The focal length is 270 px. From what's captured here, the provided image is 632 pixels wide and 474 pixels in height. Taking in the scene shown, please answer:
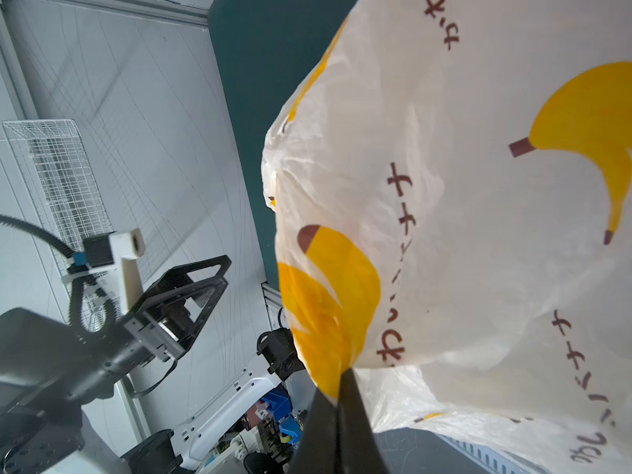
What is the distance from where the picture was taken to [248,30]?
23.67 inches

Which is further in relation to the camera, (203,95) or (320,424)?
(203,95)

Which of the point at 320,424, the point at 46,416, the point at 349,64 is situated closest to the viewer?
the point at 320,424

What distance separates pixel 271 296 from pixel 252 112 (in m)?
0.508

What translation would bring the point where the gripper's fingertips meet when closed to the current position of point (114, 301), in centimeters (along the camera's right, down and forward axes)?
(-22.9, 1.9, 22.0)

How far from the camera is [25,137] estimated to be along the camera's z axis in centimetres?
57.0

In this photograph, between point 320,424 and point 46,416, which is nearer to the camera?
point 320,424

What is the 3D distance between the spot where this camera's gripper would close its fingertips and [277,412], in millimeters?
934

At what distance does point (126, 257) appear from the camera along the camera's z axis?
30.7 cm

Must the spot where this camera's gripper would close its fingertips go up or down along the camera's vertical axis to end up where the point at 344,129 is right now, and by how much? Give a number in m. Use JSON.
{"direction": "up", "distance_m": 0.090}

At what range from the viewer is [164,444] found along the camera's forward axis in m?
0.480

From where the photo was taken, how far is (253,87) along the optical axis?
25.05 inches

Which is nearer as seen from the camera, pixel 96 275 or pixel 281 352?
pixel 96 275

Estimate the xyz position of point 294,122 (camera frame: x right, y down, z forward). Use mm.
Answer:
(-8, -44, 108)

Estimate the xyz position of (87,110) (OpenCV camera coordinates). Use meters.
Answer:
(-0.528, -0.278, 0.649)

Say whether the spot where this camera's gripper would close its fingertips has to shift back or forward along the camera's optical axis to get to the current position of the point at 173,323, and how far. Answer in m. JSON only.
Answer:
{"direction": "forward", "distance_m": 0.206}

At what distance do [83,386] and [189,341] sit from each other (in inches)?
4.81

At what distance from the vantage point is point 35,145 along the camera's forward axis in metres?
0.585

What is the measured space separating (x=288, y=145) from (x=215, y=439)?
1.864ft

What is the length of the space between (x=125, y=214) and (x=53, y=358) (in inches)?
19.43

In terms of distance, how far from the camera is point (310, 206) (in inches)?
3.92

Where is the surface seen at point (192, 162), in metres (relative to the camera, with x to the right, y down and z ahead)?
(-0.346, -0.198, 0.772)

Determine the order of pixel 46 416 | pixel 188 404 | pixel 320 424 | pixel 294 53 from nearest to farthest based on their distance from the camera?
pixel 320 424, pixel 46 416, pixel 294 53, pixel 188 404

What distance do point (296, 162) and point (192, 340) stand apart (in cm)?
27.6

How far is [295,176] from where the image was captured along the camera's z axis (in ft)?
0.337

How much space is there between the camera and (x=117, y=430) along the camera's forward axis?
0.743 metres

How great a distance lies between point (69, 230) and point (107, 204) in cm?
9.0
